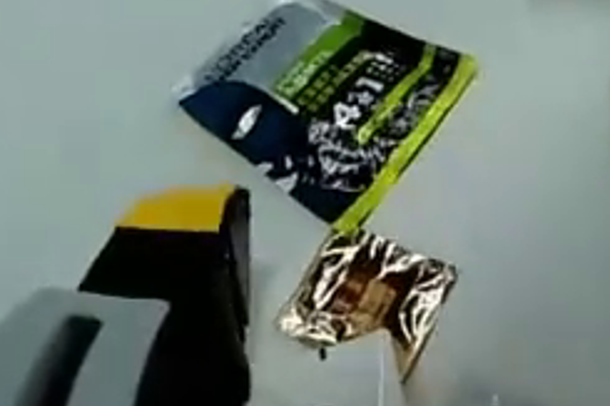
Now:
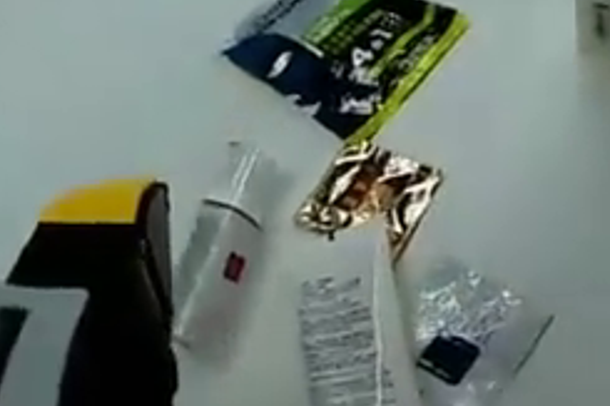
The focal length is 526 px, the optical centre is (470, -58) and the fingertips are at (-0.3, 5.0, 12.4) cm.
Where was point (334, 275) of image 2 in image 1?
[332, 404]
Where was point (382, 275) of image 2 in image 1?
[390, 399]
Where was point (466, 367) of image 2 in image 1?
out of view
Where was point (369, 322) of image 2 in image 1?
out of view
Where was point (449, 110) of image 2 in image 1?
[457, 183]
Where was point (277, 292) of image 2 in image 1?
out of view
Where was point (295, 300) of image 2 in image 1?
out of view
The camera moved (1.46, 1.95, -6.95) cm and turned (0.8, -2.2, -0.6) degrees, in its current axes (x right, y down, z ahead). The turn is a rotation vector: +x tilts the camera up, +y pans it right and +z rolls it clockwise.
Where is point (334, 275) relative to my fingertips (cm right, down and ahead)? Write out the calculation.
Match in image 1: (332, 404)
Lens distortion: too large to triangulate
Depth by eye ≈ 20.3 cm
Right of the camera ≈ -6.3 cm
Down from the camera ≈ 15.5 cm
From the fingertips = (right, down, depth) − fingertips = (-6.3, 15.5, 20.3) − (-0.3, 5.0, 12.4) = (-6.0, 10.5, 7.9) cm
Would the fingertips close on that exact spot? no
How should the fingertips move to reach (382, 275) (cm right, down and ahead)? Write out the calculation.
Match in image 1: (390, 399)
Lens distortion: too large to triangulate
Depth by eye ≈ 20.2 cm
Right of the camera ≈ -4.0 cm
Down from the camera ≈ 15.1 cm
From the fingertips = (right, down, depth) − fingertips = (-4.0, 15.1, 20.2) − (-0.3, 5.0, 12.4) = (-3.7, 10.1, 7.8) cm
Would the fingertips close on that exact spot? no
